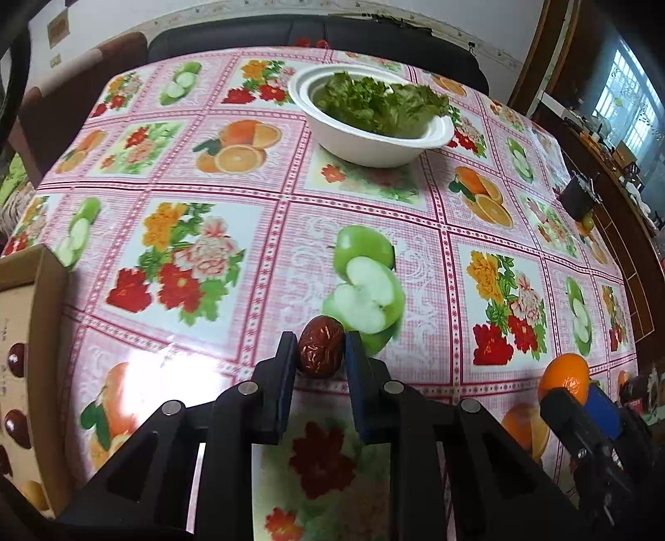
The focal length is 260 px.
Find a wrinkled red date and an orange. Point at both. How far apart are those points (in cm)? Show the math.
Wrinkled red date: at (322, 338), depth ≈ 11.3 cm
Orange: at (465, 175), depth ≈ 22.6 cm
Gap across the image ≈ 20.2 cm
Depth gap = 22.6 − 11.3 = 11.3 cm
Total distance = √(gap across the image² + depth gap²) = √(20.2² + 11.3²) = 23.1 cm
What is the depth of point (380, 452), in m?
0.106
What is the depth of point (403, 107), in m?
0.169
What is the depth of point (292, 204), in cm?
17.6
